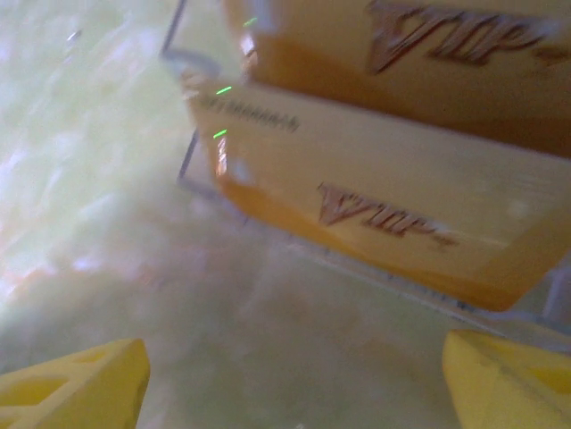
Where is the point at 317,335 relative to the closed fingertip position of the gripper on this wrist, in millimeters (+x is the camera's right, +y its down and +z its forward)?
(7, 1, 15)

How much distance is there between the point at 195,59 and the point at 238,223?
73 mm

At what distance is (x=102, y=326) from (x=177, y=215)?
5.2 centimetres

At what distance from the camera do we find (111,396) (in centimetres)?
7.7

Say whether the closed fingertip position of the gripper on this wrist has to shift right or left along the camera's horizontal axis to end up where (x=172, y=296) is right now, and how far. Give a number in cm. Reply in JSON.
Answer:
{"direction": "left", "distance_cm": 4.4}

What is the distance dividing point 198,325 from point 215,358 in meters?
0.013

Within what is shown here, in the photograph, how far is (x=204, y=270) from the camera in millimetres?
124

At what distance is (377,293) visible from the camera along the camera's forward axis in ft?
0.343

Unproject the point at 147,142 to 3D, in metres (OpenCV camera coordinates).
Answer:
(-0.058, -0.030, 0.142)

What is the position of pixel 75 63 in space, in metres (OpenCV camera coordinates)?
(-0.102, -0.072, 0.165)

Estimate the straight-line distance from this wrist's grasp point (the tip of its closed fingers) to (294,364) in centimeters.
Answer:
1.8

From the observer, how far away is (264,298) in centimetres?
11.5

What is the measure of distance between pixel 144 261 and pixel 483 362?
4.48 inches

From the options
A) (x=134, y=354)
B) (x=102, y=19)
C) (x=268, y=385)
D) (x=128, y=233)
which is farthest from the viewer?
(x=102, y=19)

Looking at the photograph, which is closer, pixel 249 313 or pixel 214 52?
pixel 249 313

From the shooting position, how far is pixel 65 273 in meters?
0.143

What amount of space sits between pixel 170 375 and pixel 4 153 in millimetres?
140

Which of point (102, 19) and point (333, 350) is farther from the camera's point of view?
point (102, 19)

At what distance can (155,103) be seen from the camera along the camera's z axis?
145 millimetres

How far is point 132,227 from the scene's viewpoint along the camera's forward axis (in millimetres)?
137

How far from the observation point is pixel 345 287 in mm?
108

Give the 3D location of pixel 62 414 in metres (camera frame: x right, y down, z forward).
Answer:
(-0.041, 0.036, 0.062)

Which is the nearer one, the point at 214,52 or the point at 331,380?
the point at 331,380

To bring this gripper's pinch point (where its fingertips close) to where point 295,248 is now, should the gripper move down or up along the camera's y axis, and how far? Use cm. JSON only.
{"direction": "up", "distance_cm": 2.6}

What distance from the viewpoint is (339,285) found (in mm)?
108

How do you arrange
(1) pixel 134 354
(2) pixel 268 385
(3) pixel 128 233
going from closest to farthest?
(1) pixel 134 354 < (2) pixel 268 385 < (3) pixel 128 233
